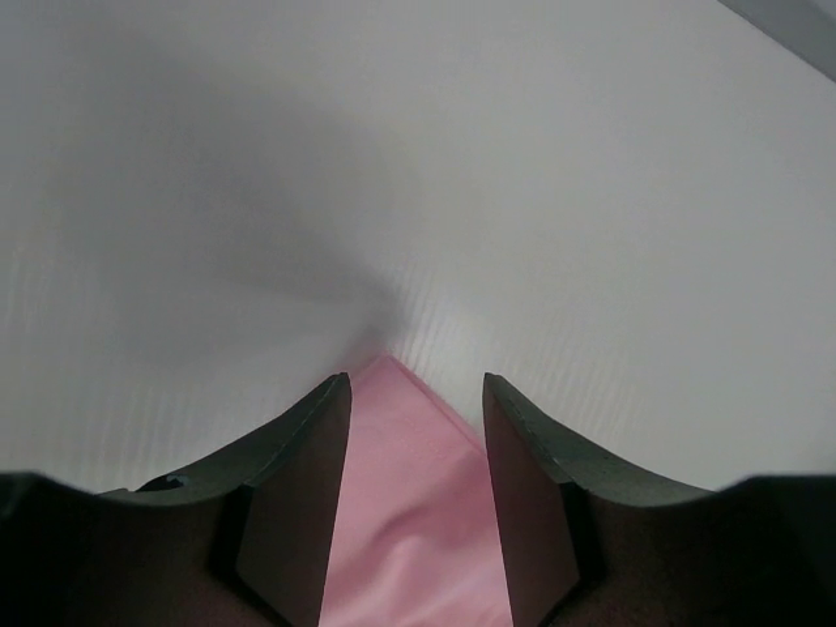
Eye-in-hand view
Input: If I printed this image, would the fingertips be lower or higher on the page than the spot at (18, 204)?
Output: lower
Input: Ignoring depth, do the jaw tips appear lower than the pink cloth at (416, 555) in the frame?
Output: no
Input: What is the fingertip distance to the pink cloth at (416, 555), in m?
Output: 0.095 m
